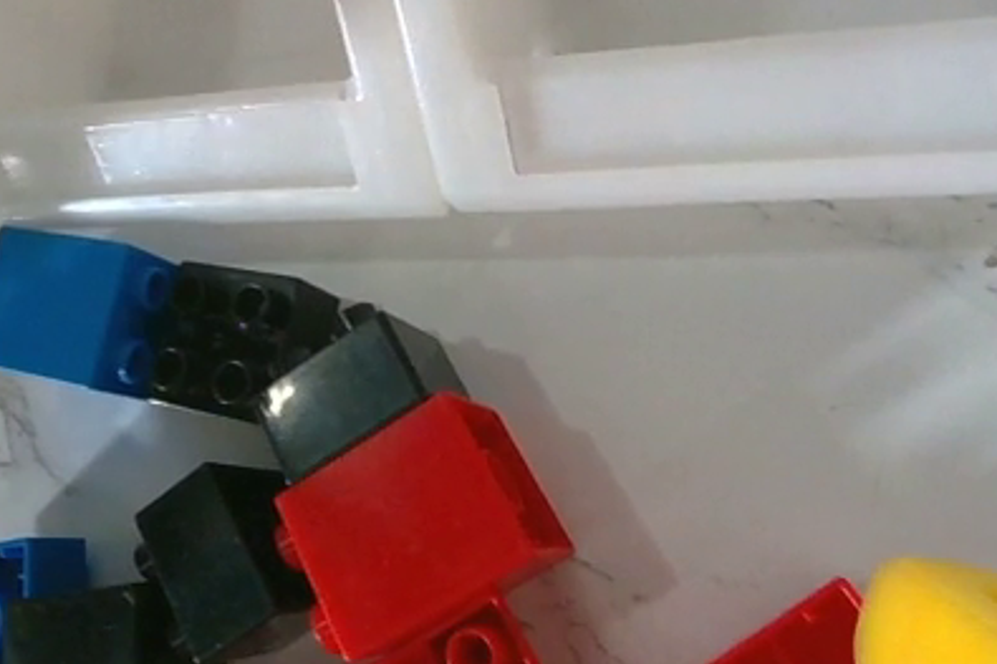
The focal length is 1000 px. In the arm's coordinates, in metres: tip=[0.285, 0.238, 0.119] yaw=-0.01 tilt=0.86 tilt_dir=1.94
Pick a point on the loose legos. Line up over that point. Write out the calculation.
Loose legos: at (405, 544)
Where the gripper would land: (601, 597)
Gap right in the picture ≈ -0.026 m
Gap up in the picture ≈ 0.009 m
Picture right, in the arm's axes = (cos(yaw), sin(yaw)) = (cos(-0.01), sin(-0.01)) = (1.000, -0.010)
Picture up, in the arm's axes = (-sin(yaw), cos(yaw)) = (0.010, 1.000)
Move = gap right × picture right + gap up × picture up = -0.026 × (1.000, -0.010) + 0.009 × (0.010, 1.000) = (-0.026, 0.009) m
New position = tip + move = (0.285, 0.238) + (-0.026, 0.009) = (0.259, 0.247) m
Distance to move = √((-0.026)² + 0.009²) = 0.028 m
Lined up already (within 0.02 m)? 0.028 ≥ 0.02, so no
